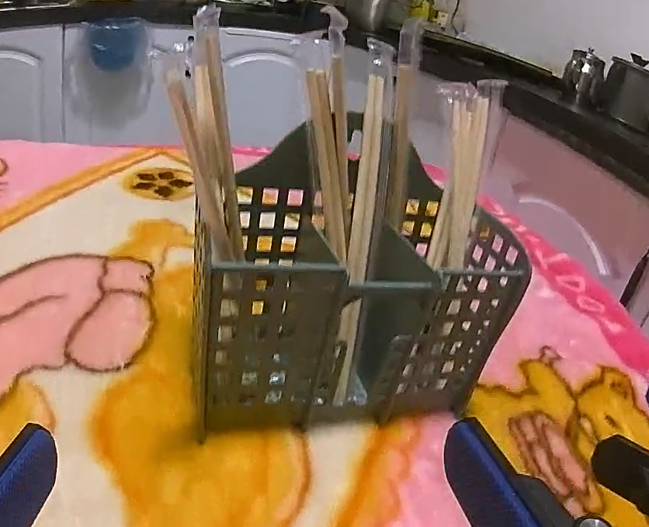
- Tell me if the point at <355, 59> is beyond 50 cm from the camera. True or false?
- true
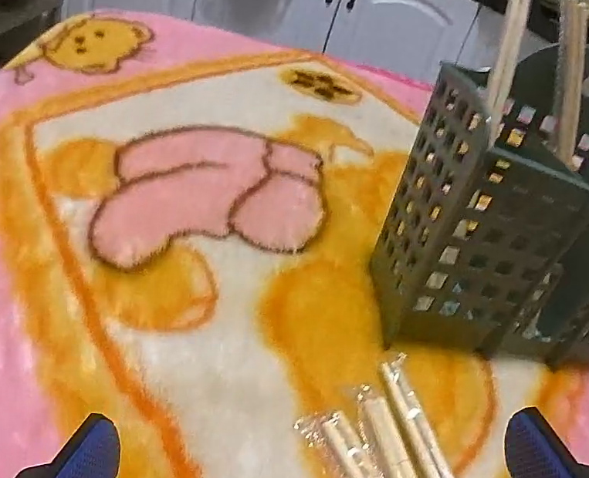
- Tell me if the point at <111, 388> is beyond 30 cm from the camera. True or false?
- false
